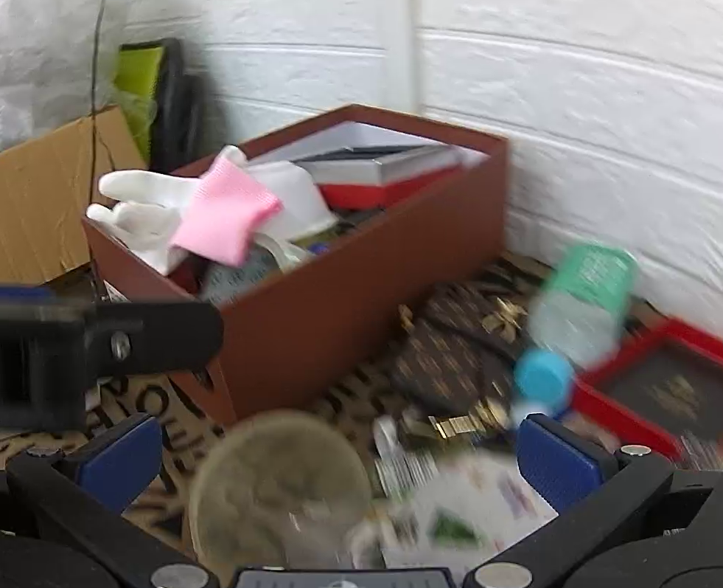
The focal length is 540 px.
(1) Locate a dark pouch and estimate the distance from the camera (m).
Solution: (457, 369), 0.303 meters
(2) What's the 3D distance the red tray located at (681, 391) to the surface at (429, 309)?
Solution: ~0.177 meters.
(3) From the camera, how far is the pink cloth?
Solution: ~0.339 meters.
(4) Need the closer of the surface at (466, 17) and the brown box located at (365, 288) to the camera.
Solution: The brown box located at (365, 288).
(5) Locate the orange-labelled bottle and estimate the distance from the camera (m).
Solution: I can't see the orange-labelled bottle here.
